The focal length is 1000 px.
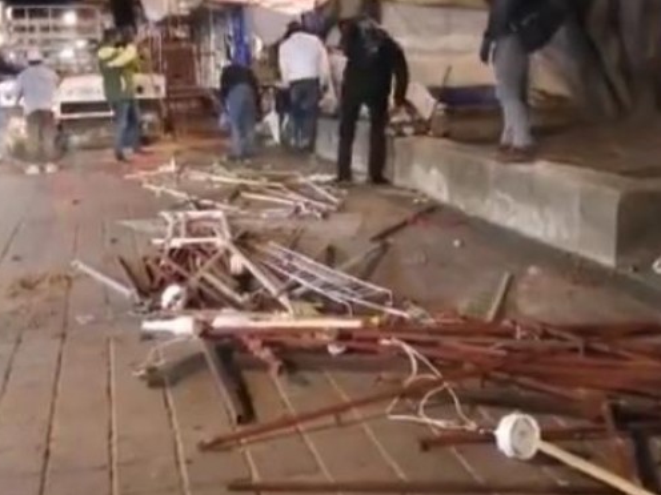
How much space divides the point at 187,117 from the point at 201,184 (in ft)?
31.5

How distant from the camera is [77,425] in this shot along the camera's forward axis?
428 centimetres

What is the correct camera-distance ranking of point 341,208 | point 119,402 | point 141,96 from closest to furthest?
point 119,402 → point 341,208 → point 141,96

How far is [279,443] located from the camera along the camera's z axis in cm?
408

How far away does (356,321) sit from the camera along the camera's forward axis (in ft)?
17.1

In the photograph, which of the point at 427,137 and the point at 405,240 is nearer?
the point at 405,240

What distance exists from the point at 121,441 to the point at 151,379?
2.35ft

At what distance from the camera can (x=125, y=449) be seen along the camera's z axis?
403 centimetres

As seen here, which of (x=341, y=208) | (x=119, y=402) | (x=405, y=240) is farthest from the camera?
(x=341, y=208)

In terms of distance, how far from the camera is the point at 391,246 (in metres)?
8.03

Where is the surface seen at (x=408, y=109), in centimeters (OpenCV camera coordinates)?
(96, -171, 1241)

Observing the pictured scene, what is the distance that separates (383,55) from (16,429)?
298 inches

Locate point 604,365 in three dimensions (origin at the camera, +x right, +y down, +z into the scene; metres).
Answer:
(1.23, 0.53, 4.63)

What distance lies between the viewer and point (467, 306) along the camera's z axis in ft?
20.5

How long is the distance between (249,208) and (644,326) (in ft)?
16.5

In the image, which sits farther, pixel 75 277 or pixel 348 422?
pixel 75 277

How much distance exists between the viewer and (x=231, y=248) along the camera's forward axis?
273 inches

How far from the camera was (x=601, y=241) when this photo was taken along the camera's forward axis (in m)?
7.03

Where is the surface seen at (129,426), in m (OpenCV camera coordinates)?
(-0.86, 0.77, 4.28)

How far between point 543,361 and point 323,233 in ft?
13.4

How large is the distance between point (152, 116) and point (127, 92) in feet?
12.5

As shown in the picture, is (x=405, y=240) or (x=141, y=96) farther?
(x=141, y=96)

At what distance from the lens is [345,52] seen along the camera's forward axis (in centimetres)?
1145
